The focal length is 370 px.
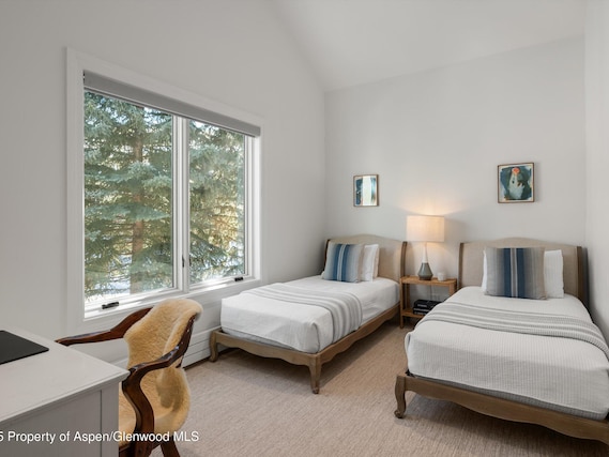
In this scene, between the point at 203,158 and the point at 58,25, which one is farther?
the point at 203,158

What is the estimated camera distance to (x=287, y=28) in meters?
4.19

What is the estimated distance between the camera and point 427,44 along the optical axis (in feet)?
12.8

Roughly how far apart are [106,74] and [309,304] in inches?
85.3

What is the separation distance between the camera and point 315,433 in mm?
2081

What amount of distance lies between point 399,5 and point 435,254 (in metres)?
2.59

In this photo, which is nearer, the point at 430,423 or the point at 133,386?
the point at 133,386

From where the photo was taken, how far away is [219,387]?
267 cm

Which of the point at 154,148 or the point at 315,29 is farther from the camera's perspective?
the point at 315,29

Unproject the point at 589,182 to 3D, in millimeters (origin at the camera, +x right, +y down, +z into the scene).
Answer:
(2511, -405, 3217)

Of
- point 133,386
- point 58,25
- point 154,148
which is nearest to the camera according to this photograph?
point 133,386

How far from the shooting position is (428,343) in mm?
2143

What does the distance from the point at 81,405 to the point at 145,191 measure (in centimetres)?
214

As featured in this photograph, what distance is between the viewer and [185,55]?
3.02m

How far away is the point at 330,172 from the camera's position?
16.0ft

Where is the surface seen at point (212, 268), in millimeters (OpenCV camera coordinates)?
(-866, 374, 3468)

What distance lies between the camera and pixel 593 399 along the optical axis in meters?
1.71

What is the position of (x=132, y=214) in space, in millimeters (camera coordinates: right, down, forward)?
(-1296, -104, 2774)

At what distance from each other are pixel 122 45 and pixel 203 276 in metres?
1.93

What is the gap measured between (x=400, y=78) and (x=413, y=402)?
11.6ft

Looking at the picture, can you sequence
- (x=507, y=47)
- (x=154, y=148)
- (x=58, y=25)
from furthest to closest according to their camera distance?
(x=507, y=47)
(x=154, y=148)
(x=58, y=25)

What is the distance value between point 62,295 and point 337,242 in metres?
3.01

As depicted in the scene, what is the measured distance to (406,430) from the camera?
6.87 feet
